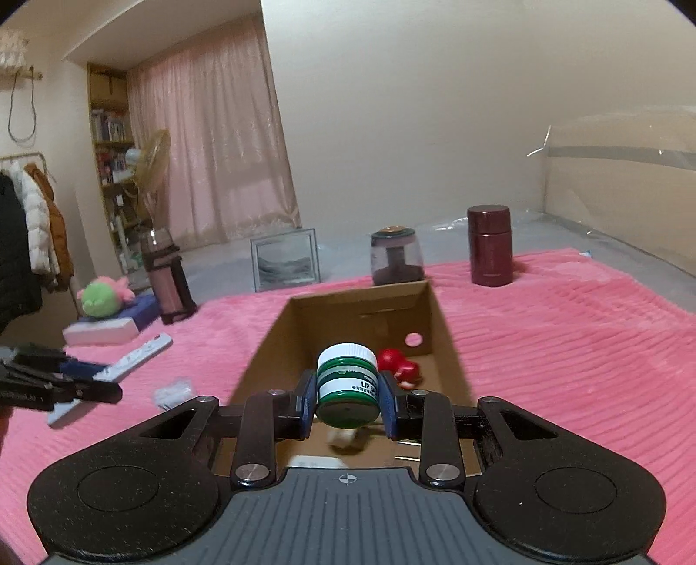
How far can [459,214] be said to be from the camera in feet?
4.724

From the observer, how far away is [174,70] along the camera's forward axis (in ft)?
5.926

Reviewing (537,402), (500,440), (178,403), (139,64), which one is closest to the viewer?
(500,440)

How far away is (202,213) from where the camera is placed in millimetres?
2235

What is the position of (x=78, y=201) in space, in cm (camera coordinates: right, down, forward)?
(-171.5, -62.4, 149.8)

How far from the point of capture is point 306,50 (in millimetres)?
1194

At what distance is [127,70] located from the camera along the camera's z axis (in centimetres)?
175.2

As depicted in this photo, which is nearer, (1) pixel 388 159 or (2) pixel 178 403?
(2) pixel 178 403

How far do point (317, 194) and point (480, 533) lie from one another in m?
1.511

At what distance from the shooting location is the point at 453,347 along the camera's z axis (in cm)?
30.2

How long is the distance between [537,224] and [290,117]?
1210 mm

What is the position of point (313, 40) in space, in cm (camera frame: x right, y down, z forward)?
(-14.6, -121.8, 117.3)

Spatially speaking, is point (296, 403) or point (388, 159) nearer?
point (296, 403)

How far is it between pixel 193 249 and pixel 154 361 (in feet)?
6.226

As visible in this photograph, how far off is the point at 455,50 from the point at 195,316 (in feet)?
5.191

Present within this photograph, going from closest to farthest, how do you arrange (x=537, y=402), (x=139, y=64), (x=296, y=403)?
1. (x=296, y=403)
2. (x=537, y=402)
3. (x=139, y=64)

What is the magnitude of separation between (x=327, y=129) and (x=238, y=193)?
1.089m

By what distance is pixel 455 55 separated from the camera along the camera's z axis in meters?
1.156

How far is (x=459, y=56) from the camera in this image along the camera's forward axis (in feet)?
3.789

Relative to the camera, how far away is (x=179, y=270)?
2.833ft

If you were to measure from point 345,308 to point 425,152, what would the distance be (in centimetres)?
116.3

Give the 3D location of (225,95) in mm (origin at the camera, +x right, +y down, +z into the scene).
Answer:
(-858, -1466, 1904)

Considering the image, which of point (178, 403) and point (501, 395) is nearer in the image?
point (501, 395)
